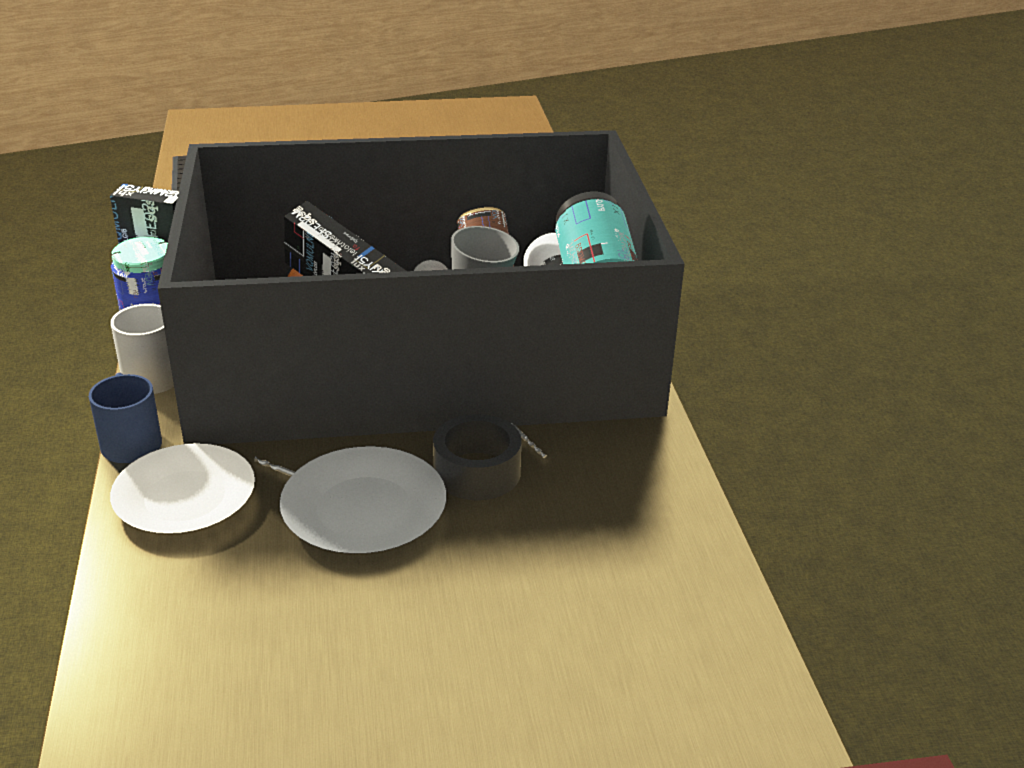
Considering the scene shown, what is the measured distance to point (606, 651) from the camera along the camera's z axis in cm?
119.6

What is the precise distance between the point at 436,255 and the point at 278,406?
0.446 metres

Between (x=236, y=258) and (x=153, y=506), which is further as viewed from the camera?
(x=236, y=258)

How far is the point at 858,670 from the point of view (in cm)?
234.4

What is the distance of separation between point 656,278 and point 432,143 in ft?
1.484

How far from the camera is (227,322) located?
4.487 ft

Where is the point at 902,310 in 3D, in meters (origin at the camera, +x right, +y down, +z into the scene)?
(1.134, -0.213, 3.488)

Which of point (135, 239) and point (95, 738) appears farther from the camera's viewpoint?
point (135, 239)

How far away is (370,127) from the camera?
2.281m

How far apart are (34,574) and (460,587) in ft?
5.175

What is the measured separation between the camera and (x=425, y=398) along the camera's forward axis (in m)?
1.463

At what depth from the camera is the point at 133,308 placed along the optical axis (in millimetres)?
1548

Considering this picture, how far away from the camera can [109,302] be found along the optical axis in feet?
11.256

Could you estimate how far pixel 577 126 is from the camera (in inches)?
180.05

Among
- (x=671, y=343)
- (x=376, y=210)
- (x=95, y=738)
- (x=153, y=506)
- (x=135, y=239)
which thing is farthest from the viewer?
(x=376, y=210)

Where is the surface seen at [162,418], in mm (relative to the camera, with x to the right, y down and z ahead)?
(-437, 43, 1502)

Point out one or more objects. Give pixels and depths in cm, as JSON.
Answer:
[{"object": "mug", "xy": [143, 346], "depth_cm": 150.3}]

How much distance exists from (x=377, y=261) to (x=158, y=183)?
768mm
